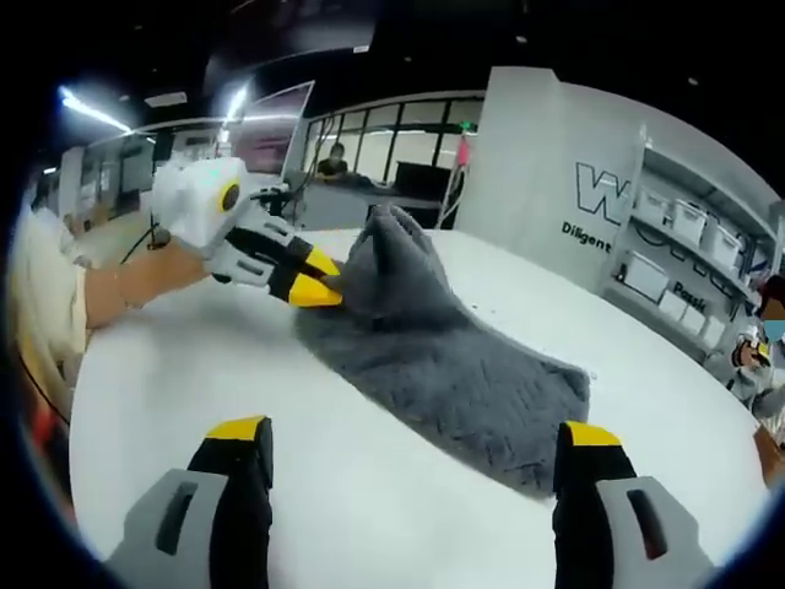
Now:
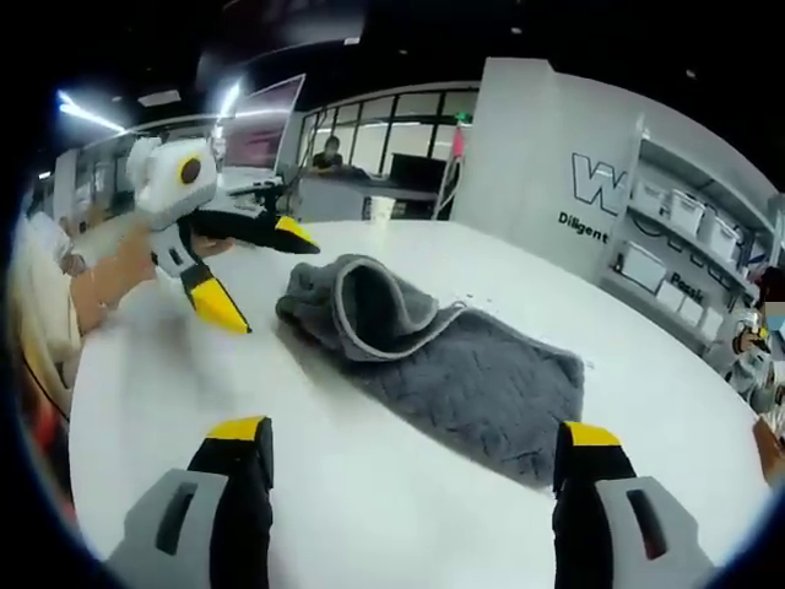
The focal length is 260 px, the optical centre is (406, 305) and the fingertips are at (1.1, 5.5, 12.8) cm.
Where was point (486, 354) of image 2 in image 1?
[493, 366]
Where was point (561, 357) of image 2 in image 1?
[567, 371]
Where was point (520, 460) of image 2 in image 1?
[523, 470]
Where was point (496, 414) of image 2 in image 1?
[501, 424]
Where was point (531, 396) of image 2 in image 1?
[536, 409]
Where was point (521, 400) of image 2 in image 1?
[527, 412]
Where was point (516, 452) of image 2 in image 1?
[520, 462]
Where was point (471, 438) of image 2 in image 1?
[476, 447]
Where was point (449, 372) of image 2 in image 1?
[456, 382]
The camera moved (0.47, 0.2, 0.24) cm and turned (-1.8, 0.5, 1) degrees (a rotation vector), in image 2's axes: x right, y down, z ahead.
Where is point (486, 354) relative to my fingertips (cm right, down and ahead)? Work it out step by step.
Same point in image 1: (493, 366)
Lens distortion: small
Corrected for the turn = (493, 366) rotated by (1.8, -0.5, -1) degrees = (491, 356)
Disparity in x = 491 - 486 = 5 px, too small to triangulate
Depth by eye ~ 25.2 cm
Right of the camera ~ 8.1 cm
Down from the camera ~ 4.9 cm
From the fingertips = (right, down, depth) - fingertips = (8.1, 4.9, 25.2) - (1.1, 5.5, 12.8) = (7.0, -0.6, 12.4) cm
Between the fingers? no
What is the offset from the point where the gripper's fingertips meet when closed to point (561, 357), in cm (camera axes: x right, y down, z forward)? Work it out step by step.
Same point in image 1: (567, 371)
Lens distortion: too large to triangulate
Depth by eye ~ 25.2 cm
Right of the camera ~ 17.5 cm
Down from the camera ~ 5.9 cm
From the fingertips = (right, down, depth) - fingertips = (17.5, 5.9, 25.2) - (1.1, 5.5, 12.8) = (16.4, 0.4, 12.4) cm
Between the fingers? no
